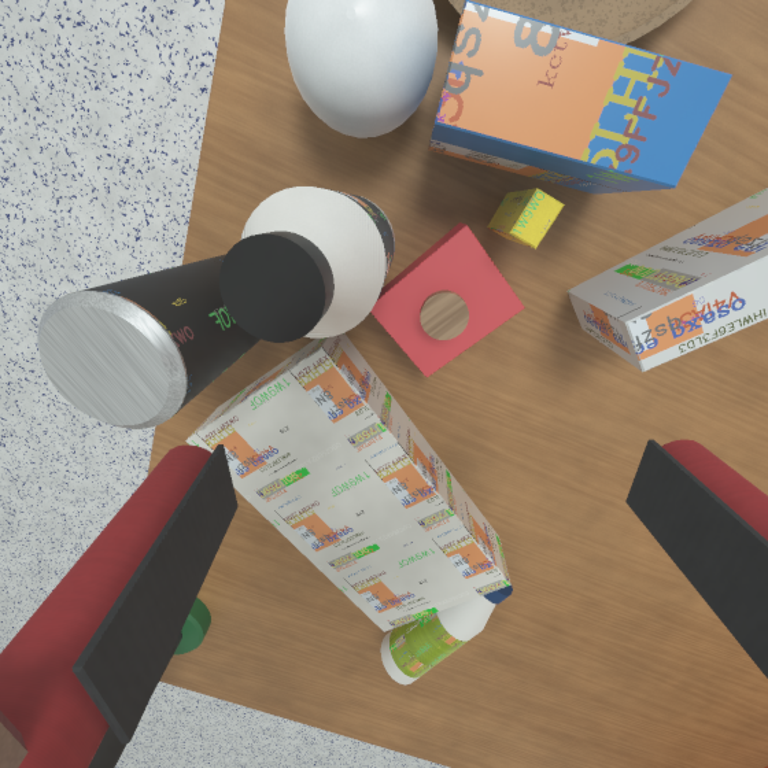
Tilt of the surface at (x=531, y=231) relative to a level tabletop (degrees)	0
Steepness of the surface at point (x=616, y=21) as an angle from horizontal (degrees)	31
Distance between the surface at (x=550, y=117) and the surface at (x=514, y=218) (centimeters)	4
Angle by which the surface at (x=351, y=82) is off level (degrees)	37
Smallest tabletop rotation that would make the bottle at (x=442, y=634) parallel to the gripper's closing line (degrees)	56
